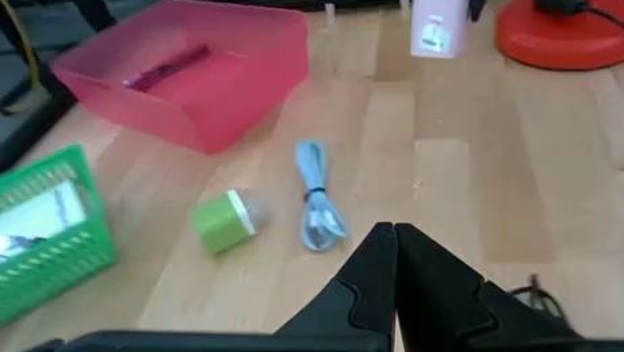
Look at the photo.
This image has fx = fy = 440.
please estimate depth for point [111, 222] approximately 39.3 centimeters
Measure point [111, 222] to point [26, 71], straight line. approximately 305.7 centimeters
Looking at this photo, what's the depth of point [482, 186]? approximately 33.7 centimeters
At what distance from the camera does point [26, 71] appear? approximately 287.0 centimeters
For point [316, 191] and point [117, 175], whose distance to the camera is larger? point [117, 175]
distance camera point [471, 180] approximately 34.3 centimeters
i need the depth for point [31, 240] approximately 34.4 centimeters
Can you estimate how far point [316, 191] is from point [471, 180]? approximately 12.5 centimeters
